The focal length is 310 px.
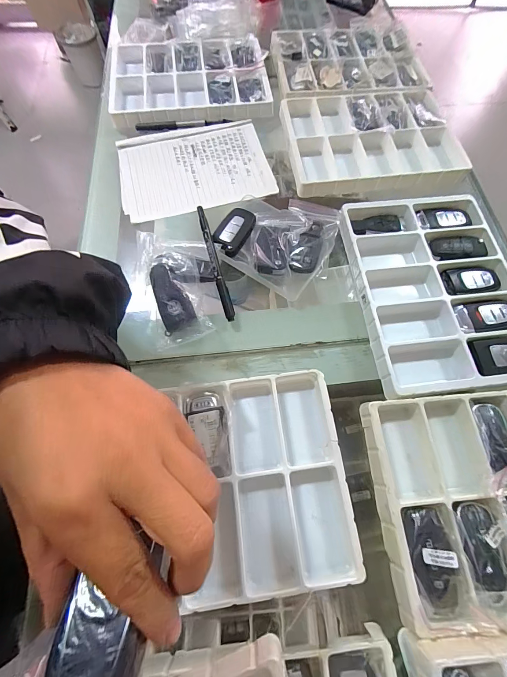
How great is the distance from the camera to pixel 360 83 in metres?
0.458

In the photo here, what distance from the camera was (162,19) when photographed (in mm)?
548

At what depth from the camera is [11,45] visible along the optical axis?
1860mm

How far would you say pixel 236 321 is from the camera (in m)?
0.352

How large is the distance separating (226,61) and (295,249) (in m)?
0.369

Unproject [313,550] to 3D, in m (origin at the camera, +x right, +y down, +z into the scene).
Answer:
(0.053, 0.183, 0.277)

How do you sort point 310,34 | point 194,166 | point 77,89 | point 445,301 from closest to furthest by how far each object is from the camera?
point 445,301
point 194,166
point 310,34
point 77,89

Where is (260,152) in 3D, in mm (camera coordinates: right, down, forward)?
(11, -267, 428)

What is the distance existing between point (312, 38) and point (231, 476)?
0.683 m

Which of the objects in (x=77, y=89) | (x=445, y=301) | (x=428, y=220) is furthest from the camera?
(x=77, y=89)

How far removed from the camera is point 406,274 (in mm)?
359

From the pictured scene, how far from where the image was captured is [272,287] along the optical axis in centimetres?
36.4

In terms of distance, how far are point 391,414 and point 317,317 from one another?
12.8cm

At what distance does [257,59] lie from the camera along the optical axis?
1.592 ft

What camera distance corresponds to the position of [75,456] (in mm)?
120

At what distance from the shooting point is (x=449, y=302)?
332mm

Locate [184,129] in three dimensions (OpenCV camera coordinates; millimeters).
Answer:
(-102, -312, 450)

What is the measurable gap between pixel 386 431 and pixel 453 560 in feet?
0.355

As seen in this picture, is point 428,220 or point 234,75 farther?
point 234,75

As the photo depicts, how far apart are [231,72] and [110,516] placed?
0.597 meters

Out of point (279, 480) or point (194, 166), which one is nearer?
point (279, 480)

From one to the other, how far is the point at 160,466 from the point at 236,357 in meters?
0.214

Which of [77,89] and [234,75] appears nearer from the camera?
[234,75]
